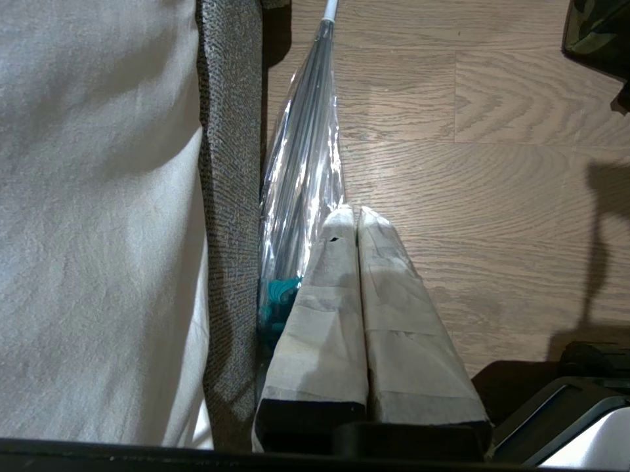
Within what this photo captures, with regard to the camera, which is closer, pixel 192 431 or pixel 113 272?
pixel 113 272

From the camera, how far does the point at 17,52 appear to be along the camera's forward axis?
117 mm

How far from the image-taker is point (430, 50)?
603mm

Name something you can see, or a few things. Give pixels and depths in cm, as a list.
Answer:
- sofa (231, 196): 34.6 cm

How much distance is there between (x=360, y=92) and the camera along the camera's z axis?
607 mm

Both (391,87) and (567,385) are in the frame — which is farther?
(391,87)

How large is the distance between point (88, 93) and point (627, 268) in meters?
0.681

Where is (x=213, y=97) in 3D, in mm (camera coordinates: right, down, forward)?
(-72, -98, 299)

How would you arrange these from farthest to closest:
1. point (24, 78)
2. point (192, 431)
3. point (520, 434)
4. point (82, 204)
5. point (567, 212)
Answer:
point (567, 212) > point (520, 434) > point (192, 431) > point (82, 204) > point (24, 78)

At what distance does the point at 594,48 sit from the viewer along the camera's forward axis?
558mm

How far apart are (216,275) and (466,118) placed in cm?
45.2

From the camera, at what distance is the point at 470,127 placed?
598 mm

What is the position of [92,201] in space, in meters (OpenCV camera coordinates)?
(-0.081, -0.012, 0.154)

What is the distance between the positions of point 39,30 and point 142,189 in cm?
8.2

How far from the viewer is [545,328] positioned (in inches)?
23.14

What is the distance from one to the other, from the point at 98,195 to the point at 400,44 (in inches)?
21.83

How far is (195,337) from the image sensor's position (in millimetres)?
241

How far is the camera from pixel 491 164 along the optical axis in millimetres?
596
